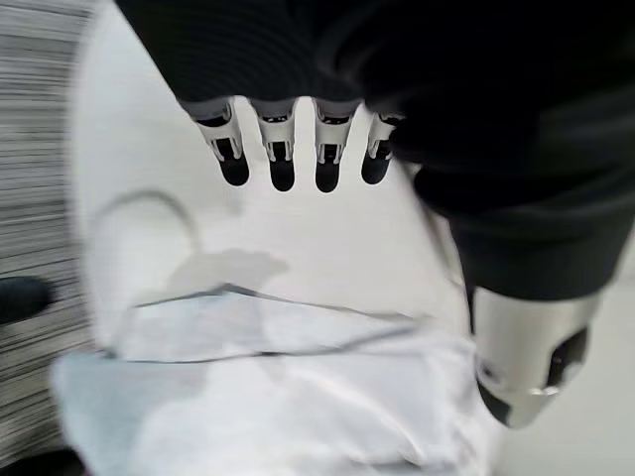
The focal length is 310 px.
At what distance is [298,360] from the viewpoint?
256mm

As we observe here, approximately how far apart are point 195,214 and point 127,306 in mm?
108

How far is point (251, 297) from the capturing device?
252mm

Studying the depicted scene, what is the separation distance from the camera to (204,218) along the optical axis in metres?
0.244

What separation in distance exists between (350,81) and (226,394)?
24.1 centimetres

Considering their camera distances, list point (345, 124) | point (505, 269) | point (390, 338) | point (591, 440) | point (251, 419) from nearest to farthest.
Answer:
point (505, 269) → point (345, 124) → point (251, 419) → point (390, 338) → point (591, 440)

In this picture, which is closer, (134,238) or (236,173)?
(236,173)

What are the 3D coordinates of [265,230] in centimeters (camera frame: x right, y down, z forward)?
(-5.0, -2.1, 26.1)

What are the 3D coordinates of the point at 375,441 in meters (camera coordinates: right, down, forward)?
(0.047, 0.172, 0.287)

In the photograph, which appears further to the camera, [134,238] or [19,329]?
[19,329]

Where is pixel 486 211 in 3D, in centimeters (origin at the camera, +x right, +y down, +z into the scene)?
(3.4, -0.9, 6.6)

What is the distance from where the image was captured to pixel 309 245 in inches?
11.14

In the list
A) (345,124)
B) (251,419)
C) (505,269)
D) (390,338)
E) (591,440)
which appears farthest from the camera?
(591,440)

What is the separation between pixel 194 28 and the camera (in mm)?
62

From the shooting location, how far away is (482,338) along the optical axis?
0.083 metres

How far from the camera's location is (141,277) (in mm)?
259

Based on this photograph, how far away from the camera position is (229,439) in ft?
0.795

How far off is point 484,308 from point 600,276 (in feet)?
0.080

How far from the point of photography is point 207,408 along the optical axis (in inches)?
9.49

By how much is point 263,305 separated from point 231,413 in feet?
0.277

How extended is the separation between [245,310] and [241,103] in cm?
16.7
